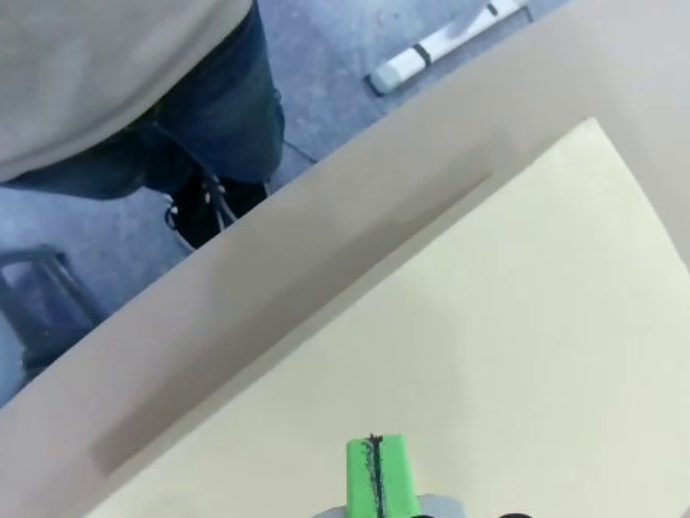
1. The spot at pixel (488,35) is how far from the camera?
Roughly 131.8 cm from the viewpoint.
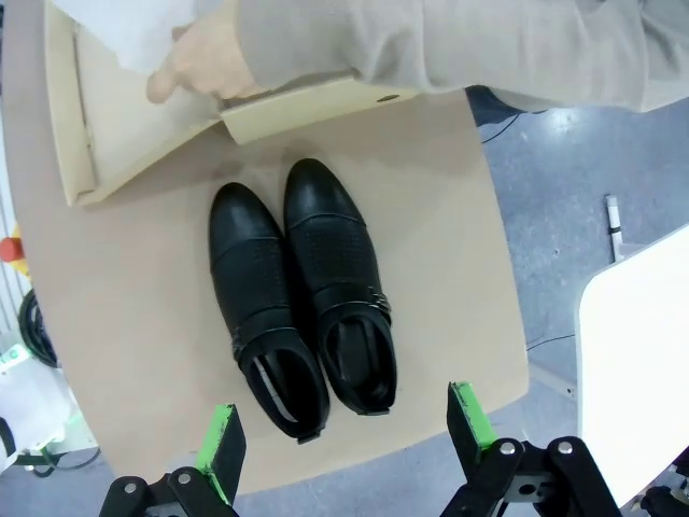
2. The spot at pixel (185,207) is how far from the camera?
Roughly 42.1 cm from the viewpoint.
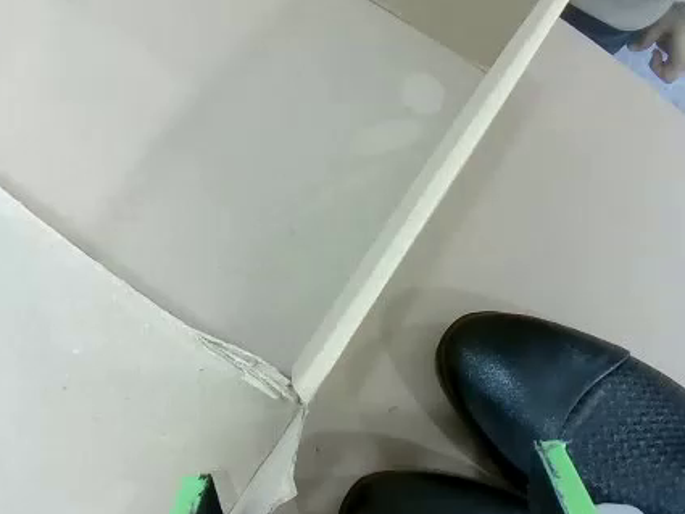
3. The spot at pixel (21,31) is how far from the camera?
Roughly 28.1 cm from the viewpoint.
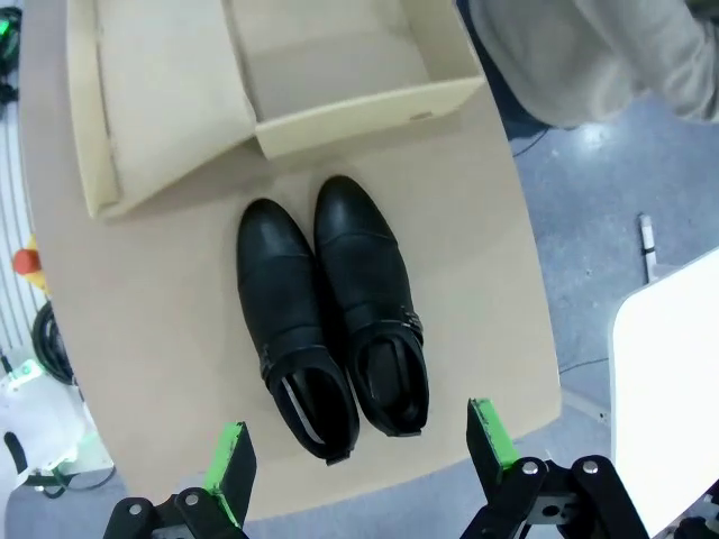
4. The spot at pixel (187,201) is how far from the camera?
Roughly 43.1 cm from the viewpoint.
